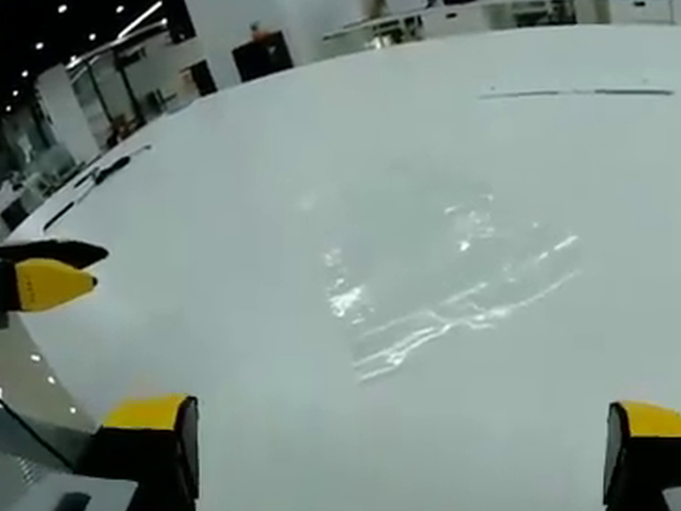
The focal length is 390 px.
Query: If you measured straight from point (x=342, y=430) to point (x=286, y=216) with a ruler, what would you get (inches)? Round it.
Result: The 3D distance between point (x=342, y=430) and point (x=286, y=216) comes to 10 in.
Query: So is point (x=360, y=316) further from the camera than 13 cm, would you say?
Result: Yes.
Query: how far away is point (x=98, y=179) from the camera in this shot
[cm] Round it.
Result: In this image, the depth of point (x=98, y=179) is roughly 95 cm.
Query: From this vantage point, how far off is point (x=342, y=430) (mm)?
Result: Point (x=342, y=430) sits 191 mm from the camera.
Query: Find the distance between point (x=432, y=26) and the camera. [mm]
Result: In camera coordinates, point (x=432, y=26) has a depth of 1940 mm.
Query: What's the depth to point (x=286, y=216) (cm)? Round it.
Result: Point (x=286, y=216) is at a depth of 40 cm.
